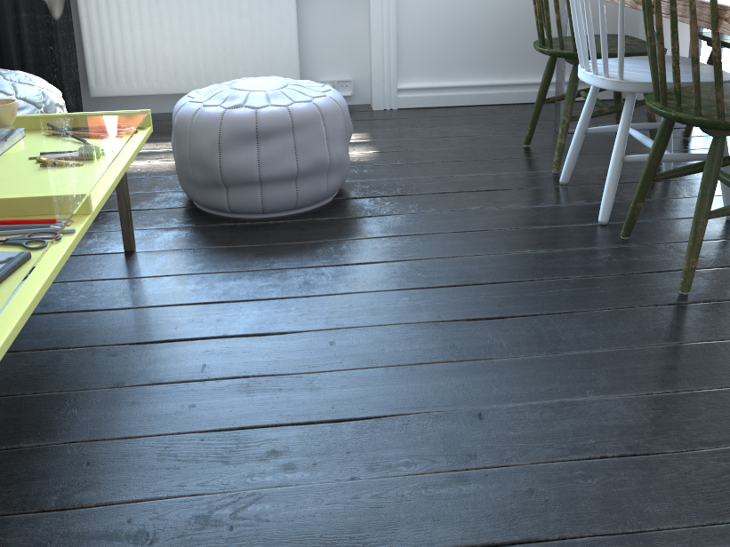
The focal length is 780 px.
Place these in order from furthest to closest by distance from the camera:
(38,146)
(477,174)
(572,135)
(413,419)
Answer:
(38,146), (572,135), (477,174), (413,419)

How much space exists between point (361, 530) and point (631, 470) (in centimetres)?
48

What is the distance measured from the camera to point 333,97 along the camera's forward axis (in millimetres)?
2551

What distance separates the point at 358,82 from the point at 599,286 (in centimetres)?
217

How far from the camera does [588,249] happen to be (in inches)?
87.4

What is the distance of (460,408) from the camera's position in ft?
5.17

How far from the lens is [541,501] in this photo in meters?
1.33

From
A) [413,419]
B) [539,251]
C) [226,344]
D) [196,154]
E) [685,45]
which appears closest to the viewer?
[413,419]

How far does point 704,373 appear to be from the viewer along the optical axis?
5.42ft

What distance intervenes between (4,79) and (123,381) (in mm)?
1724

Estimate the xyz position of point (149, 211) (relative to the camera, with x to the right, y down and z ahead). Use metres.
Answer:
(-0.71, -0.20, 2.60)

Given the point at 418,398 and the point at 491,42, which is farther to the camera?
the point at 491,42

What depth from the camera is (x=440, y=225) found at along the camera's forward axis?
2.42m

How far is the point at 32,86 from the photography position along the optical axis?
9.61 ft

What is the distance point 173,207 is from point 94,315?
28.8 inches

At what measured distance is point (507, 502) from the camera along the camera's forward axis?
1336 mm

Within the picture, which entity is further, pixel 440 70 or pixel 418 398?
pixel 440 70

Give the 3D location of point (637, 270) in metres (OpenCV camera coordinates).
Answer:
(0.73, -0.01, 2.10)

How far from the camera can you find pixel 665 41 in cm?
356

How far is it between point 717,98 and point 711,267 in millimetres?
517

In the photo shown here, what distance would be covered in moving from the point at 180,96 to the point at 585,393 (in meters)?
2.81

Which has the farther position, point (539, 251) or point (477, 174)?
point (477, 174)

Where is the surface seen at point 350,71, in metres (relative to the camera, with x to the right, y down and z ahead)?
(-0.07, -1.00, 3.82)
